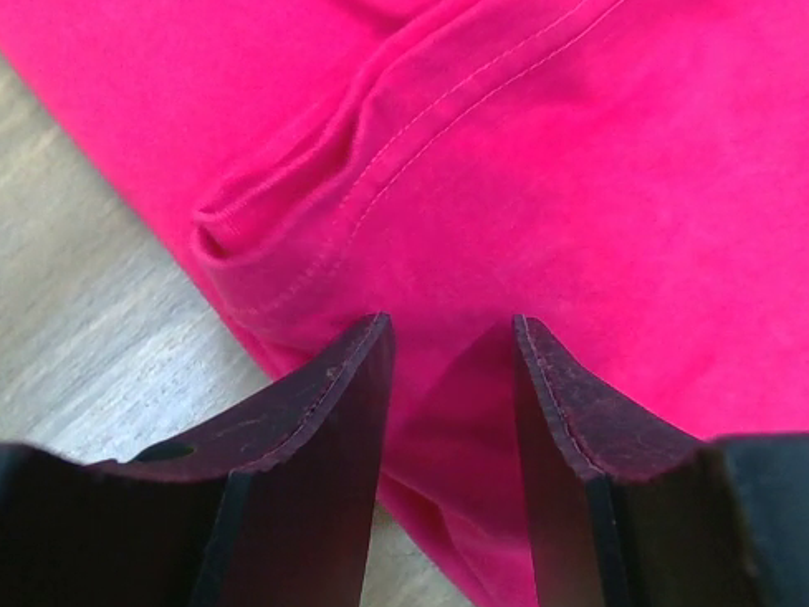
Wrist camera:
### distance left right from fingers to the cloth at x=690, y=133 (m)? Round it.
0.06 meters right

### Measured only along the gripper's pointing direction, how far away from the fingertips is the cloth (m)? Round it.
about 0.05 meters

